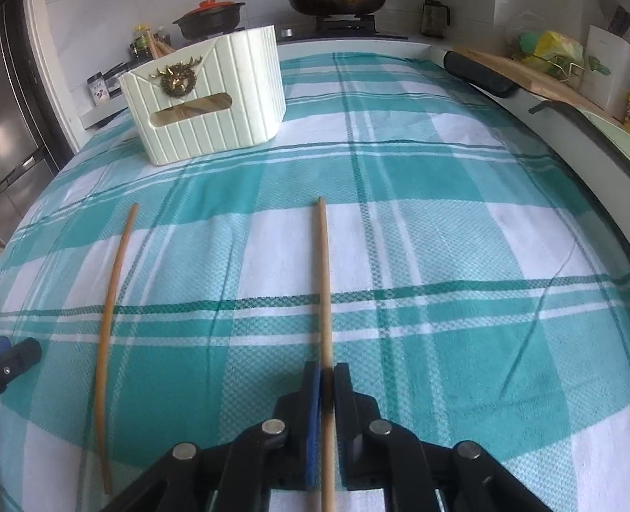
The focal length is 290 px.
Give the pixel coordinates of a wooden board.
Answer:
(529,76)

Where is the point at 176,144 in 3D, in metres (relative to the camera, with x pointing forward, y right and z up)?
(0.273, -0.151, 0.127)

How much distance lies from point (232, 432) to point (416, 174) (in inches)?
8.77

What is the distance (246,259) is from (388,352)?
4.01 inches

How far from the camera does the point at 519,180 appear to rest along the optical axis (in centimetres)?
21.4

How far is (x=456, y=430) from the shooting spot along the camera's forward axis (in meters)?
0.10

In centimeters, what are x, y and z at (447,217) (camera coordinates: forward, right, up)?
(18.5, 9.2, 2.9)

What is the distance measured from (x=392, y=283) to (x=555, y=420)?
4.74 inches

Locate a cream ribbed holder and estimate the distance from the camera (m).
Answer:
(217,115), 0.253 m

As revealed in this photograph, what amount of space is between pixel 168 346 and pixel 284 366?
0.07 meters

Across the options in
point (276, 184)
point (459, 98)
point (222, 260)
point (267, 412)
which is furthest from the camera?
point (459, 98)

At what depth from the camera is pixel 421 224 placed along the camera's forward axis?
18.2 centimetres

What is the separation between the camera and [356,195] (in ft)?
0.68

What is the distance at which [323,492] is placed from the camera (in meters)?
0.09

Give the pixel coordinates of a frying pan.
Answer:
(336, 2)

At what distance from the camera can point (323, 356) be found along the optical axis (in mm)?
127

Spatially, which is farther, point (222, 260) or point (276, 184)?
point (276, 184)

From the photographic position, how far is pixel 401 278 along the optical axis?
0.15 m

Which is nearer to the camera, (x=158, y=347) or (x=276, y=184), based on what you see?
(x=158, y=347)

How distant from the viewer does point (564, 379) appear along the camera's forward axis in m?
0.10
